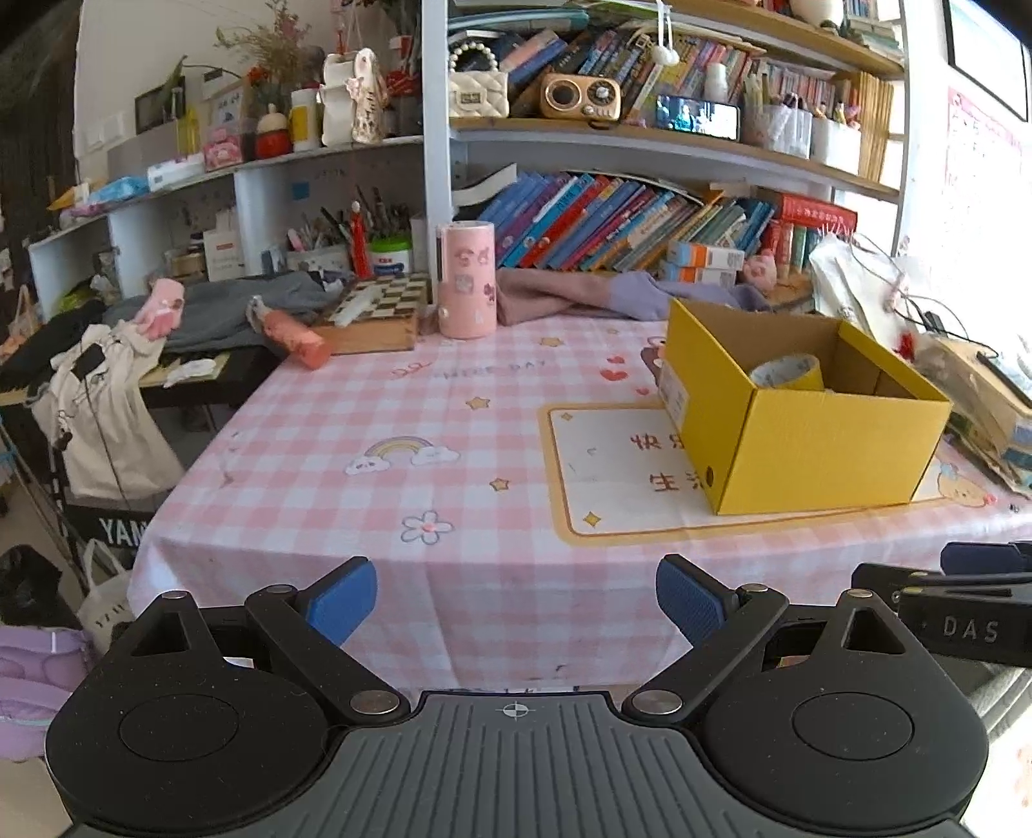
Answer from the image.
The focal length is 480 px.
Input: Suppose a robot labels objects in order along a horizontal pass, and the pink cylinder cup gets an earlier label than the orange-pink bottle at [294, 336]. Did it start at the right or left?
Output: Right.
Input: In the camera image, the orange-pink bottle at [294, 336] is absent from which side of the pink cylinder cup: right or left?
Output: Right.
